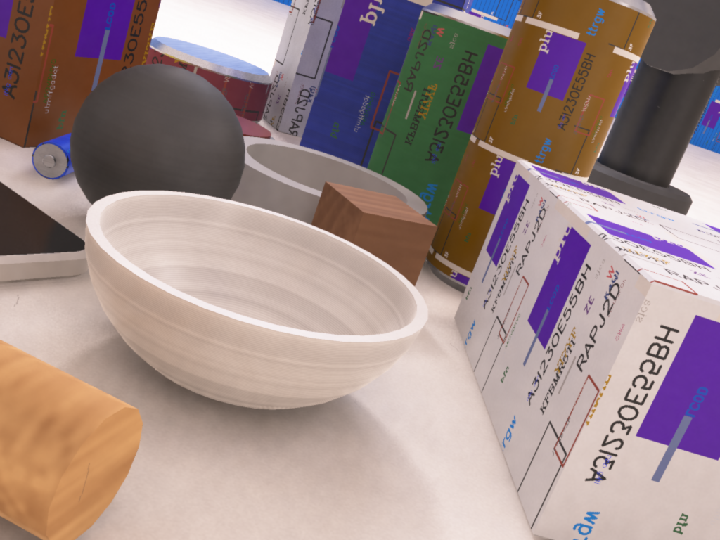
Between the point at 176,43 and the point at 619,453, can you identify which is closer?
the point at 619,453

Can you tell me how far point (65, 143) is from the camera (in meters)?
0.311

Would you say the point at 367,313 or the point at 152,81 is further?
the point at 152,81

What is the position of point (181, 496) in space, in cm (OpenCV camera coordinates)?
(-3.5, 4.4, 16.0)

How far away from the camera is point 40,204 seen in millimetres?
282

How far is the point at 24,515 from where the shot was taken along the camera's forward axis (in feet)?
0.417

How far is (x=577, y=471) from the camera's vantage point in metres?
0.183

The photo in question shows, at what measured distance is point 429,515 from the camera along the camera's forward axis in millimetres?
182

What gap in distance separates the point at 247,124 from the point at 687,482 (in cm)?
31.3

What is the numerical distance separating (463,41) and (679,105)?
39.9 cm

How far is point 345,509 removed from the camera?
0.174m

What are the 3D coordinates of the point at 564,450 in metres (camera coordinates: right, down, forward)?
(0.046, 0.041, 0.185)

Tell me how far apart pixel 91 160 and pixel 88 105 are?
19 mm

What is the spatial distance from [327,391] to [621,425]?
0.214ft

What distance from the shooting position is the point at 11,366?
0.135m

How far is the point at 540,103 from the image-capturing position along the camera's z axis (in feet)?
1.057

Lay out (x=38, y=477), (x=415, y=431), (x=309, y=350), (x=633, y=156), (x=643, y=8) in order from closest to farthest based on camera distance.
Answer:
(x=38, y=477) < (x=309, y=350) < (x=415, y=431) < (x=643, y=8) < (x=633, y=156)
